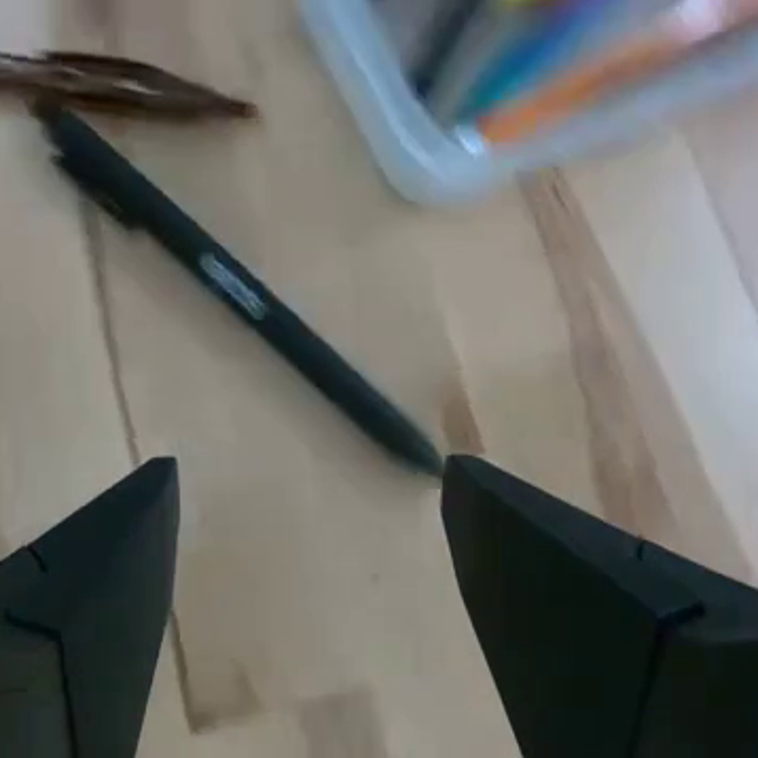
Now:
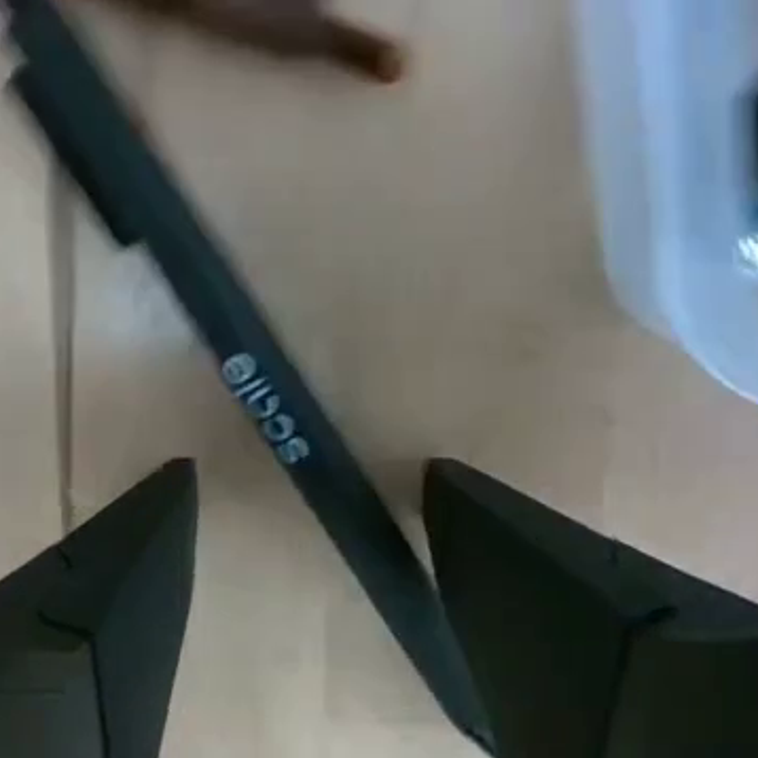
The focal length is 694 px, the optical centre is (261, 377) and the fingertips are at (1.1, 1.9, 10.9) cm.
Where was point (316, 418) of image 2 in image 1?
[265, 292]
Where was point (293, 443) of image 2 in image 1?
[256, 303]
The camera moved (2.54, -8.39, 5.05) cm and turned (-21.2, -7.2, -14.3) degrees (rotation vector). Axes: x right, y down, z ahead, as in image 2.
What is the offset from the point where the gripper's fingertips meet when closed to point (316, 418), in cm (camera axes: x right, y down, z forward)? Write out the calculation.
Same point in image 1: (265, 292)
Lens distortion: small
With the camera's turn undone = (265, 292) rotated by (21.2, 7.2, 14.3) degrees = (418, 21)
Disparity in y = 21 - 418 = -397 px
Pixels from centre = 21 - 377 = -356 px
Depth = (focal length * move down - pixels from centre * move ahead) / disparity = (694 * (-8.39) - (-356) * 5.05) / (-397) = (-5822.66 - (-1797.8)) / (-397) = -4024.86 / (-397) = 10.1 cm
Right of the camera = (x - centre x) * depth / focal length = (316 - 261) * 10.1 / 694 = 0.8 cm
Down from the camera = (y - centre y) * depth / focal length = (418 - 377) * 10.1 / 694 = 0.6 cm
From the fingertips = (right, down, depth) - fingertips = (0.8, 0.6, 10.1) - (1.1, 1.9, 10.9) = (-0.3, -1.3, -0.8) cm
Between the fingers? maybe
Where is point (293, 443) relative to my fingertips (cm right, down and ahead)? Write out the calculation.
Same point in image 1: (256, 303)
Lens distortion: small
With the camera's turn undone = (256, 303) rotated by (21.2, 7.2, 14.3) degrees = (404, 33)
Disparity in y = 33 - 443 = -410 px
Pixels from centre = 33 - 377 = -344 px
Depth = (focal length * move down - pixels from centre * move ahead) / disparity = (694 * (-8.39) - (-344) * 5.05) / (-410) = (-5822.66 - (-1737.2)) / (-410) = -4085.46 / (-410) = 10.0 cm
Right of the camera = (x - centre x) * depth / focal length = (293 - 261) * 10.0 / 694 = 0.5 cm
Down from the camera = (y - centre y) * depth / focal length = (443 - 377) * 10.0 / 694 = 1.0 cm
From the fingertips = (right, down, depth) - fingertips = (0.5, 1.0, 10.0) - (1.1, 1.9, 10.9) = (-0.6, -0.9, -0.9) cm
Between the fingers? maybe
